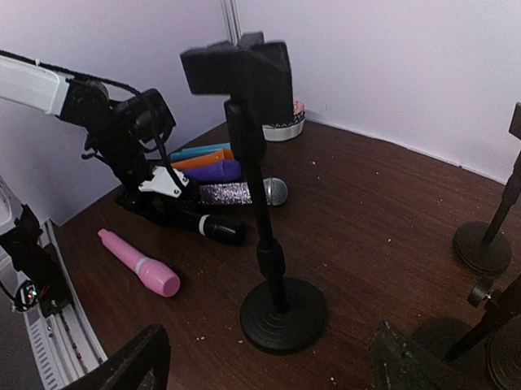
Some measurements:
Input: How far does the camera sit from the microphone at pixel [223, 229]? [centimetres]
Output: Looks like 42.3 centimetres.
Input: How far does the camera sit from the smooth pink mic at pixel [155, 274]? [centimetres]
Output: Looks like 35.9 centimetres.
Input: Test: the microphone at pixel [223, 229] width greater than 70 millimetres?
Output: No.
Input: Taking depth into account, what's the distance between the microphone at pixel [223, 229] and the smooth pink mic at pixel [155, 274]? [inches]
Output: Estimated: 4.9 inches.
